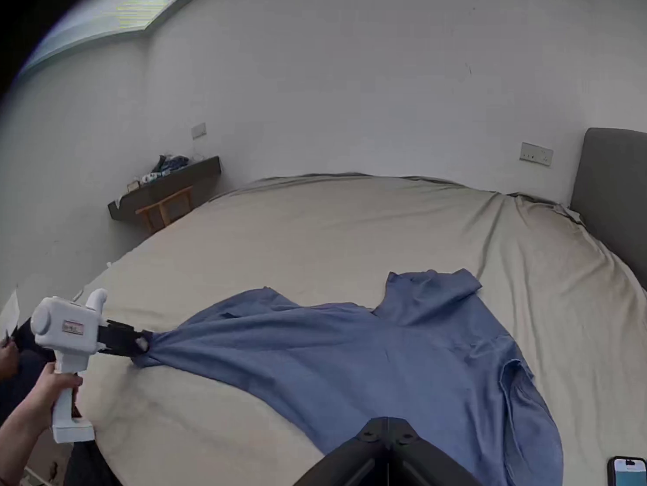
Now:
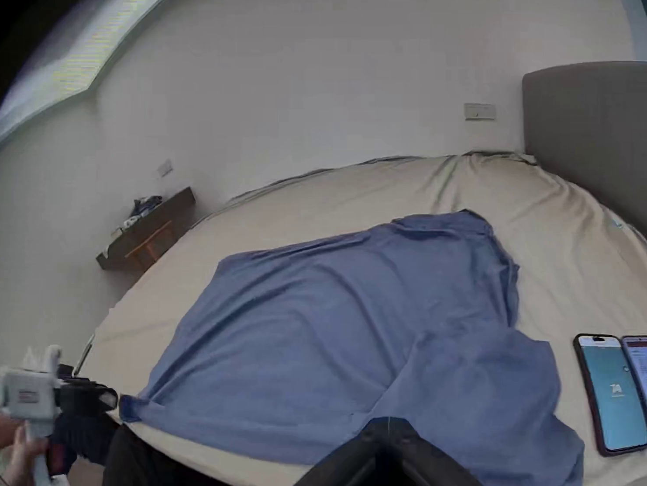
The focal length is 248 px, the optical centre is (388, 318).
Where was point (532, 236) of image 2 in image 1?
[582, 319]
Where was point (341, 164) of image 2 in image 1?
[379, 173]
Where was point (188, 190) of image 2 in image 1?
[216, 159]
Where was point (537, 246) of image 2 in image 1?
[586, 334]
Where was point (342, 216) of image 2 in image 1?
[376, 238]
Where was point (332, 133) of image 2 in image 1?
[378, 138]
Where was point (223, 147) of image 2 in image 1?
[262, 124]
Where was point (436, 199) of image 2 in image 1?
[485, 244]
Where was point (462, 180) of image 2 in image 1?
[510, 227]
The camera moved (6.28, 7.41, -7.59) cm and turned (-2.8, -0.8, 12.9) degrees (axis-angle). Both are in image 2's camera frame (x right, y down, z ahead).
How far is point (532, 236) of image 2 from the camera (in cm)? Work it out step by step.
Match in image 1: (582, 319)
Lens distortion: too large to triangulate
Depth ≈ 45.7 cm
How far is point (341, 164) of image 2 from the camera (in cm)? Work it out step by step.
Match in image 1: (379, 173)
Lens distortion: too large to triangulate
Depth ≈ 127.5 cm
